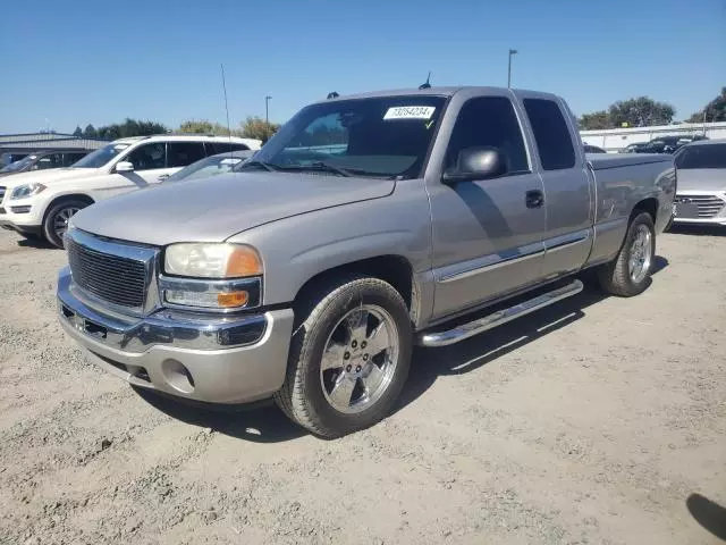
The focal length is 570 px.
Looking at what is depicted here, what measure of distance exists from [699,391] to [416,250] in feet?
7.04

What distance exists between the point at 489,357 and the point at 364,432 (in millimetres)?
1449

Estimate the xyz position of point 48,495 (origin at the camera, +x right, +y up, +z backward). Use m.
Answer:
(-1.48, -1.05, -2.69)

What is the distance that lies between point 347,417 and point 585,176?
9.74 ft

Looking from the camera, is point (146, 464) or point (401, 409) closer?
point (146, 464)

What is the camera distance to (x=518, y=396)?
369 centimetres

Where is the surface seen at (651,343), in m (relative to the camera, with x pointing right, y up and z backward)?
(2.34, -0.58, -4.66)

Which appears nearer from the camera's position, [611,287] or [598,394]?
[598,394]

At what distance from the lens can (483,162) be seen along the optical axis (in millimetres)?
3340

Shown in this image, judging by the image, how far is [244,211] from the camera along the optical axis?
112 inches

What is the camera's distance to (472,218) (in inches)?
143

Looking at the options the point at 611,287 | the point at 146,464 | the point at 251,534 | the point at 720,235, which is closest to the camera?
the point at 251,534

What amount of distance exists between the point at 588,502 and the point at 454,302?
1423mm

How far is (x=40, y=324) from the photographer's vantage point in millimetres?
5211

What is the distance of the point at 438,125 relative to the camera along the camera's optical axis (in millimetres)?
3633

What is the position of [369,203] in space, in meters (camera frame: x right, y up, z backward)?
(0.03, 0.37, -3.12)

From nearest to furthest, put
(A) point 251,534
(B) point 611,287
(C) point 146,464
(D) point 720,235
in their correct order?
(A) point 251,534 → (C) point 146,464 → (B) point 611,287 → (D) point 720,235

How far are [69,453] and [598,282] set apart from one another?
5.12 m

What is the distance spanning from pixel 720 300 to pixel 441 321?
150 inches

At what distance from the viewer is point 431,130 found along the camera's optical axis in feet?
11.9

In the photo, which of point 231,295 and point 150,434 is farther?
point 150,434

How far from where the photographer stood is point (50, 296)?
6.14 metres

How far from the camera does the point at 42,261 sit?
8.30 m
